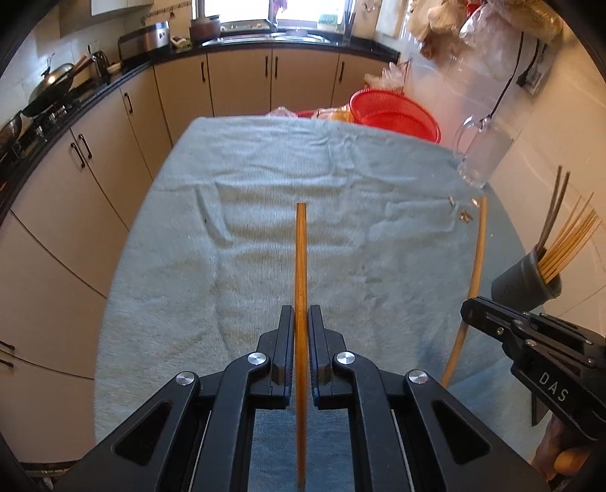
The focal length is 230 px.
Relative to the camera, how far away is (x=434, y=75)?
65.0 centimetres

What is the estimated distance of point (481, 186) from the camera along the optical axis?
1.295 feet

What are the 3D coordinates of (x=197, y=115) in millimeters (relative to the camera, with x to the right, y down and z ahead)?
(-668, -880, 1204)

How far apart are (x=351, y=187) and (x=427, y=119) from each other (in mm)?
662

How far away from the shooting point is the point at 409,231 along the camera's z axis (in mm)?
298

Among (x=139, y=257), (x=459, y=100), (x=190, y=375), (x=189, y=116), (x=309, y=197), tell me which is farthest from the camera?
(x=189, y=116)

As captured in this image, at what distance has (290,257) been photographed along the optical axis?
25.9cm

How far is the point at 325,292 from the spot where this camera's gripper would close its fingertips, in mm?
114

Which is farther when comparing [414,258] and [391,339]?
[414,258]

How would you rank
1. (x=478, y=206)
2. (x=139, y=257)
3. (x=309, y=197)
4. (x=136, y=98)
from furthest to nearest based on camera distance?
(x=136, y=98), (x=478, y=206), (x=309, y=197), (x=139, y=257)

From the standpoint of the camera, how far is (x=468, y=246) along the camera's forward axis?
0.300 m

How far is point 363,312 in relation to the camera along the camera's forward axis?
0.233 meters

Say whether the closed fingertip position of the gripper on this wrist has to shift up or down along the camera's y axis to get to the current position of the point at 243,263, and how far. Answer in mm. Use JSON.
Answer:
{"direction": "up", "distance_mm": 22}

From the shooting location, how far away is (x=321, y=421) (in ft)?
0.564

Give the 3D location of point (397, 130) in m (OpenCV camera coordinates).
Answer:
(0.368, -0.466, 0.746)

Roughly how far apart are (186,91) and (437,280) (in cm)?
154.2

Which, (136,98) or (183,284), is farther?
(136,98)

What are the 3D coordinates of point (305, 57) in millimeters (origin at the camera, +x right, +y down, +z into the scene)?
(24, -1065, 938)

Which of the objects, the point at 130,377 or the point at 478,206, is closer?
the point at 130,377

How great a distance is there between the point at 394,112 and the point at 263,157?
0.722 m

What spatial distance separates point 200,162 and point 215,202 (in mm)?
103

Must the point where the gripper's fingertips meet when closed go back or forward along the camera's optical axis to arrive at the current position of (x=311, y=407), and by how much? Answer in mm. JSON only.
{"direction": "forward", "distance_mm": 48}

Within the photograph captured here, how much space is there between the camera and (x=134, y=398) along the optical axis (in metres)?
0.153

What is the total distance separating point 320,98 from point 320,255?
51.13 inches

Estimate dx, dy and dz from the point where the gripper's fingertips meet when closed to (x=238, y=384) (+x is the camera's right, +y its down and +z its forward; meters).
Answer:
(-0.019, 0.007, -0.067)

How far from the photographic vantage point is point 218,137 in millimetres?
374

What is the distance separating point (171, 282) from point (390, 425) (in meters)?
0.246
